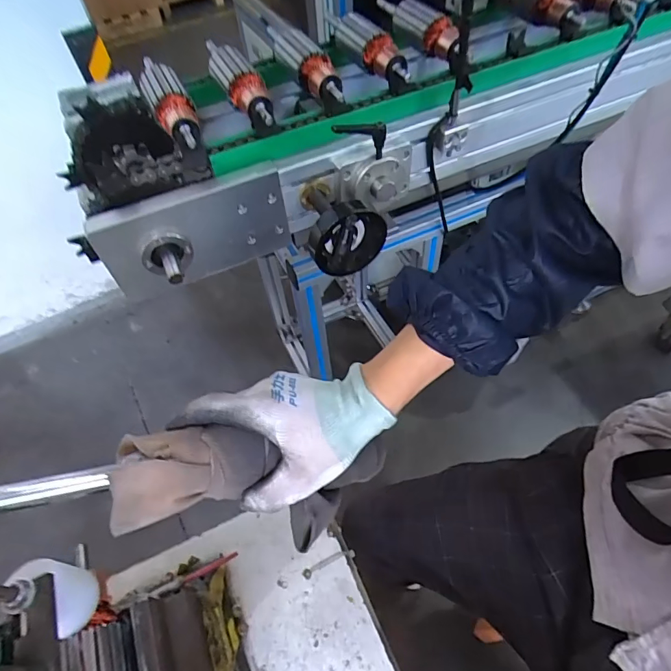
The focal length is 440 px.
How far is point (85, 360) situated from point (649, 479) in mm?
1575

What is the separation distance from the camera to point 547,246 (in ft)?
0.977

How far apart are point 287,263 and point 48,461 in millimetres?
1057

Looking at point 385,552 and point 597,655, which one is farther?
point 385,552

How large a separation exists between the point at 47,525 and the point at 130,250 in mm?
1097

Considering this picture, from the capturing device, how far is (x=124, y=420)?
1346mm

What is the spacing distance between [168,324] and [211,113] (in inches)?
39.12

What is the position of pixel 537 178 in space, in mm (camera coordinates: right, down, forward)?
(139, -108, 303)

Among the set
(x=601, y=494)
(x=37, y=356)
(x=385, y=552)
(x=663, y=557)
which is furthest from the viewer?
(x=37, y=356)

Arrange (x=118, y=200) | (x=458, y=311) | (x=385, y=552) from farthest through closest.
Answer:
(x=385, y=552)
(x=118, y=200)
(x=458, y=311)

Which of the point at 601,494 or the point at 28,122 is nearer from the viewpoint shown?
the point at 601,494

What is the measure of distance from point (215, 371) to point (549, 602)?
1171 mm

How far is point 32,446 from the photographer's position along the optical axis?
51.97 inches

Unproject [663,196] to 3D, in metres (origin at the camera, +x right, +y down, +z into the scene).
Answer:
(0.176, -0.074, 0.236)

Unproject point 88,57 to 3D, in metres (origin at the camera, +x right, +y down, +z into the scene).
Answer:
(-0.632, -0.711, 1.123)

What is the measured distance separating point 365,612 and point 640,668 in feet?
0.814

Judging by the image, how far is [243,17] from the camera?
1.205m

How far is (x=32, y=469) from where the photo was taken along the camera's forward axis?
4.200 ft

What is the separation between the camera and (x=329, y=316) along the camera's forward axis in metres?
1.345

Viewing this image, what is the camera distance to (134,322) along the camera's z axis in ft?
5.084

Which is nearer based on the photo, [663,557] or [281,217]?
[663,557]

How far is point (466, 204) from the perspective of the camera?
30.72 inches

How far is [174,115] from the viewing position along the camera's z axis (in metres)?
0.509
